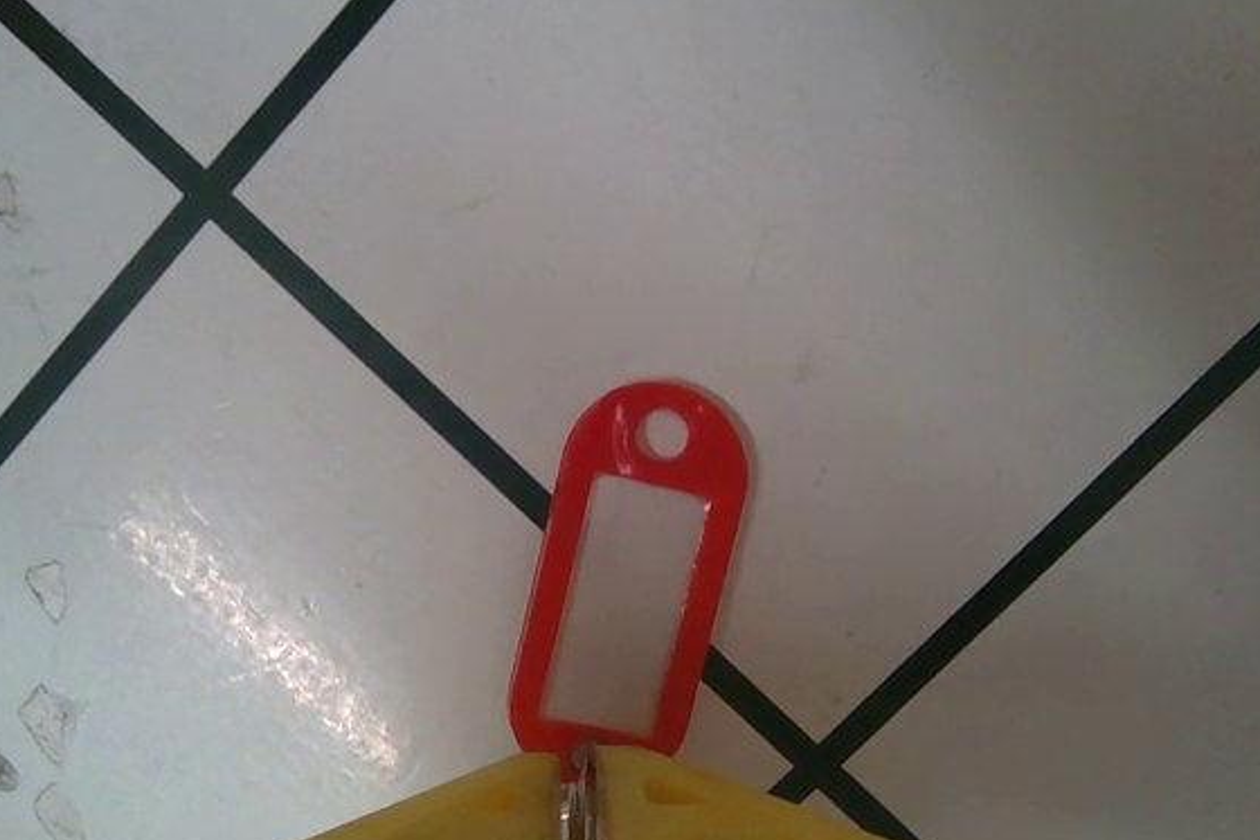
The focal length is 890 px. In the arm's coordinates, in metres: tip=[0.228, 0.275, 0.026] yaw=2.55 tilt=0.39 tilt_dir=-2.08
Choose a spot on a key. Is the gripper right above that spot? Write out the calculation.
Key: at (626, 573)
Spot straight below the gripper: (582, 741)
Offset right in the image ~ 0.006 m
Offset up in the image ~ 0.021 m
Image right, in the arm's axes = (cos(yaw), sin(yaw)) = (cos(2.55), sin(2.55)) = (-0.830, 0.558)
Image up, in the arm's axes = (-sin(yaw), cos(yaw)) = (-0.558, -0.830)
Move = offset right * image right + offset up * image up = 0.006 * (-0.830, 0.558) + 0.021 * (-0.558, -0.830) = (-0.017, -0.014) m
Goal = tip + move = (0.228, 0.275) + (-0.017, -0.014) = (0.211, 0.261) m
Distance to move = sqrt((-0.017)**2 + (-0.014)**2) = 0.022 m
Lined up (within 0.02 m)? 0.022 >= 0.02, so no
